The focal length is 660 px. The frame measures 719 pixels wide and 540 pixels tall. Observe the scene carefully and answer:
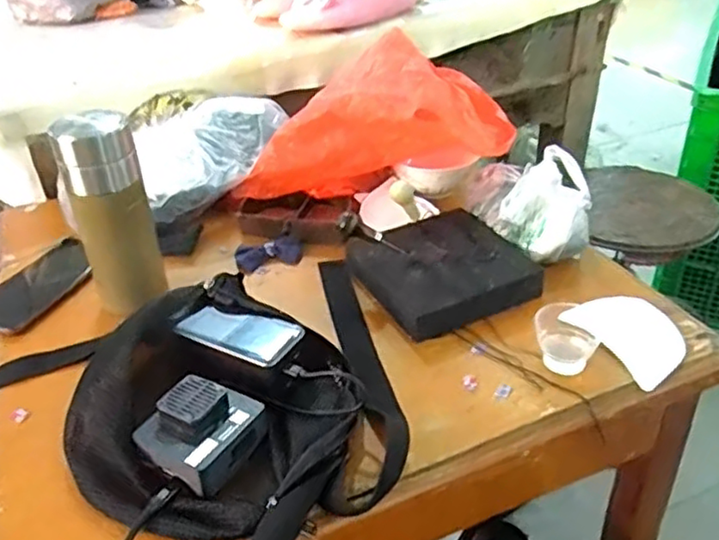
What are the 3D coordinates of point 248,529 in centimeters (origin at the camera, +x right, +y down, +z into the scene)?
(-7.5, 17.7, 45.2)

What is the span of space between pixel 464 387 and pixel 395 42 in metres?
0.437

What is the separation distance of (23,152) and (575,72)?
3.119ft

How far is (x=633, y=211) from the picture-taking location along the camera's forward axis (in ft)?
3.531

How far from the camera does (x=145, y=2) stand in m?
1.144

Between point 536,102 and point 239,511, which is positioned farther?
point 536,102

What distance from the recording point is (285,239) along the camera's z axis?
75.7 centimetres

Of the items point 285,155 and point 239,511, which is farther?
point 285,155

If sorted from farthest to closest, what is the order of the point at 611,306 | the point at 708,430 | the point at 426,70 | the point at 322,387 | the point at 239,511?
the point at 708,430 → the point at 426,70 → the point at 611,306 → the point at 322,387 → the point at 239,511

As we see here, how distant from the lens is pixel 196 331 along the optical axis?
1.873ft

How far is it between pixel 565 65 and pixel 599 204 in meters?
0.298

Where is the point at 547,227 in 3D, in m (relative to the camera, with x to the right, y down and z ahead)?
(0.190, -0.043, 0.671)

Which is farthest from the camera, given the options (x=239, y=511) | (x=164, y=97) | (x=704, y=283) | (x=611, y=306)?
(x=704, y=283)

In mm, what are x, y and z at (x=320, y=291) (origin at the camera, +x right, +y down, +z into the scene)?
(-41, 22, 691)

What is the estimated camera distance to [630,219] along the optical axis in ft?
3.467

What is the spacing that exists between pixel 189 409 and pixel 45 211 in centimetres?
49.0

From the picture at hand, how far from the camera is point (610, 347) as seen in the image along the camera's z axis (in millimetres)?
586

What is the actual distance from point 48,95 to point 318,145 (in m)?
0.364

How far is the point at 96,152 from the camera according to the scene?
580 millimetres

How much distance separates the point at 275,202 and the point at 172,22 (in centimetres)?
42.7

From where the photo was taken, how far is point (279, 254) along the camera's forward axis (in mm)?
741

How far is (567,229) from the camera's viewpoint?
2.179ft

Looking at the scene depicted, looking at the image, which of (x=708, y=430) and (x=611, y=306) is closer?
(x=611, y=306)
